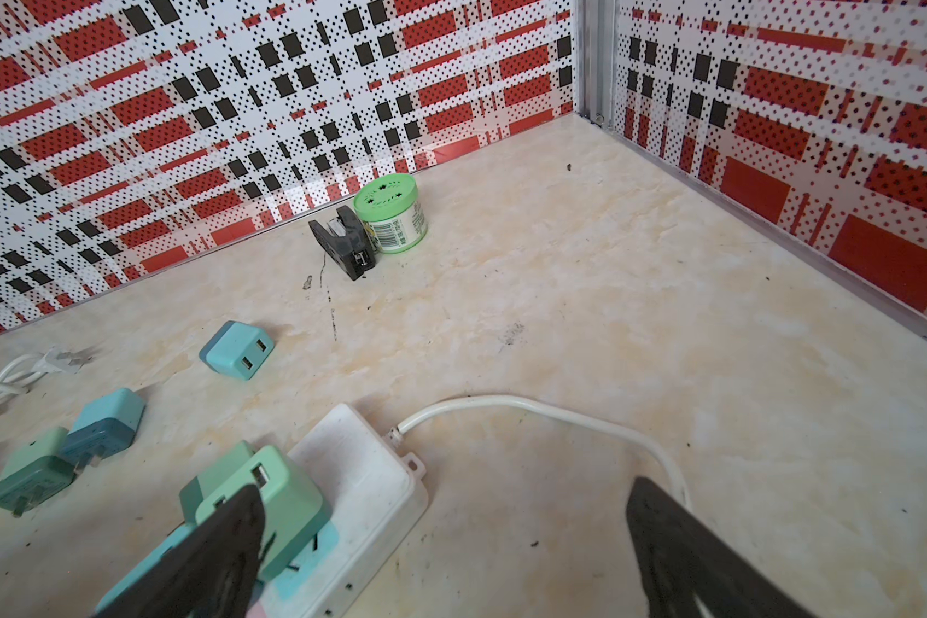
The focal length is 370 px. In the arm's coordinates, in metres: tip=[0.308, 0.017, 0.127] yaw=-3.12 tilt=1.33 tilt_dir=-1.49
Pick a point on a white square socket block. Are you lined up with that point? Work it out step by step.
White square socket block: pixel (370, 485)
Spot straight below the gripper: (506, 611)
Offset right in the picture ≈ -0.061 m
Offset up in the picture ≈ 0.047 m
Picture right, in the arm's axes = (cos(yaw), sin(yaw)) = (cos(-3.12), sin(-3.12)) = (-1.000, -0.022)
Picture up, in the arm's axes = (-sin(yaw), cos(yaw)) = (0.022, -1.000)
Move = offset right × picture right + offset up × picture up = -0.061 × (-1.000, -0.022) + 0.047 × (0.022, -1.000) = (0.062, -0.046) m
New position = tip + move = (0.308, 0.017) + (0.062, -0.046) = (0.370, -0.029) m
Length of the move = √(0.062² + (-0.046)²) = 0.077 m
Lined up (within 0.02 m)? 0.077 ≥ 0.02, so no
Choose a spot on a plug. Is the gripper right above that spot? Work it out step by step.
Plug: pixel (235, 353)
Spot straight below the gripper: (506, 611)
Offset right in the picture ≈ -0.199 m
Offset up in the picture ≈ 0.166 m
Picture right, in the arm's axes = (cos(yaw), sin(yaw)) = (cos(-3.12), sin(-3.12)) = (-1.000, -0.022)
Picture up, in the arm's axes = (-sin(yaw), cos(yaw)) = (0.022, -1.000)
Move = offset right × picture right + offset up × picture up = -0.199 × (-1.000, -0.022) + 0.166 × (0.022, -1.000) = (0.203, -0.162) m
New position = tip + move = (0.308, 0.017) + (0.203, -0.162) = (0.511, -0.145) m
Length of the move = √(0.203² + (-0.162)²) = 0.260 m
Lined up (within 0.02 m)? 0.260 ≥ 0.02, so no
